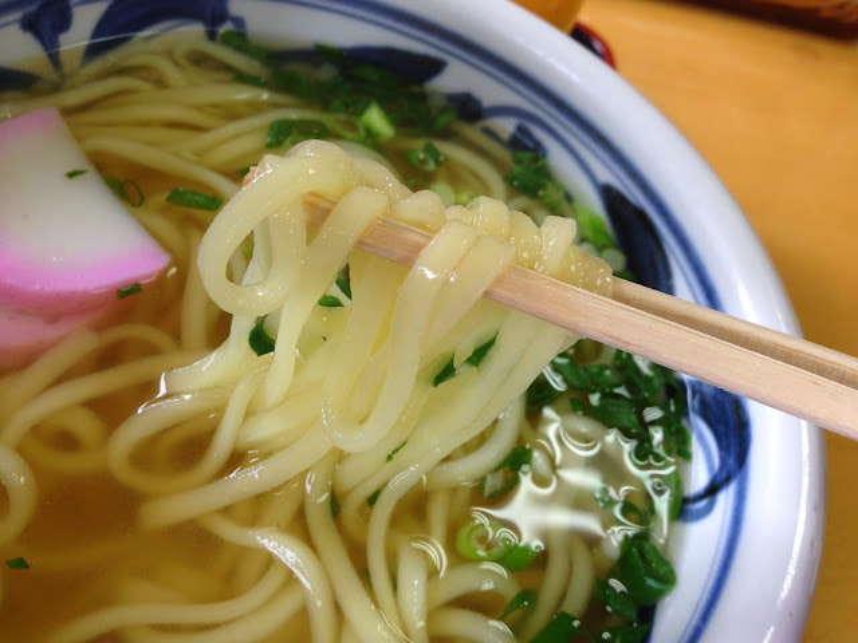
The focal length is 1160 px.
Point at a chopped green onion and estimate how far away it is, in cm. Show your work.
Pixel: (644, 571)
Edge pixels: (628, 539), (658, 599)
Span in pixels = √((658 − 628)² + (599 − 539)²) = 67 px
Physical span ≈ 1.5 cm
Distance = focal length × physical span / span in pixels = 1160 × 1.5 / 67 = 26.0 cm
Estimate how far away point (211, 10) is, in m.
0.314
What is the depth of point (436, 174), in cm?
32.3
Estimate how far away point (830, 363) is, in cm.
21.6
